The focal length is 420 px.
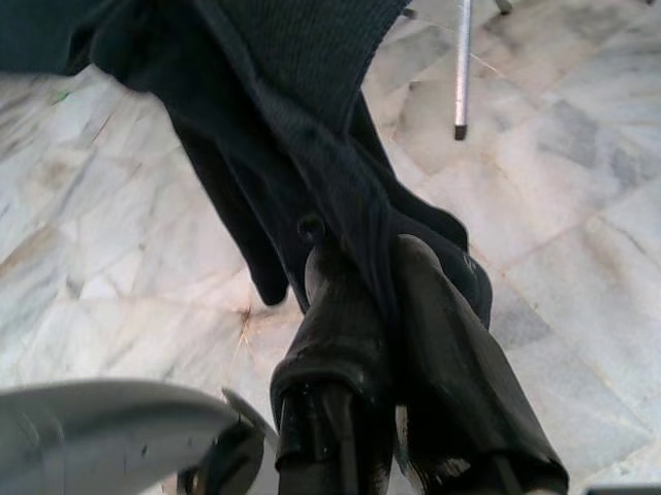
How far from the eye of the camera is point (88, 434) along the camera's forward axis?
0.252m

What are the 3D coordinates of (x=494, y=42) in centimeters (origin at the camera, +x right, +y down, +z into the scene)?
(42.4, -51.4, 107.4)

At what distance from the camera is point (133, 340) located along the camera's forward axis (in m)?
1.017

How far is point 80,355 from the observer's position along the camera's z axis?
106.0cm

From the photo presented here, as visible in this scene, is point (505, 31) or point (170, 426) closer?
point (170, 426)

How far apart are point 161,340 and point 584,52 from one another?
1197 millimetres

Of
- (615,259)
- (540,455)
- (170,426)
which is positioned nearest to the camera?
(540,455)

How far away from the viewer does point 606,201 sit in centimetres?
76.0

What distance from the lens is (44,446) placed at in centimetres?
23.0

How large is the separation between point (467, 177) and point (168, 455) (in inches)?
30.16

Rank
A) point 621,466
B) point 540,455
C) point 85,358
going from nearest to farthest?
1. point 540,455
2. point 621,466
3. point 85,358

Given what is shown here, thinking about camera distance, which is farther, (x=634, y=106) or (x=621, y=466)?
(x=634, y=106)

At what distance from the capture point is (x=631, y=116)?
83.0cm

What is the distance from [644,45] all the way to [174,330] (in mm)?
1241

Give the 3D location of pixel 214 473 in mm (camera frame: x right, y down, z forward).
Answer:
(-99, 198, 347)

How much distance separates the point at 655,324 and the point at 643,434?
6.58 inches

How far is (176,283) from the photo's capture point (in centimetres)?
106.0

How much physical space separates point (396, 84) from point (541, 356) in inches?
30.99

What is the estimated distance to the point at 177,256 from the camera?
3.604ft

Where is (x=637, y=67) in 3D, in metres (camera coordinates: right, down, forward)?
(0.652, -0.368, 0.879)

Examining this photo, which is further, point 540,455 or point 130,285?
point 130,285

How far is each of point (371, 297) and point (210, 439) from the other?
33.9 centimetres

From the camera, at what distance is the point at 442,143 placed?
95.5 centimetres
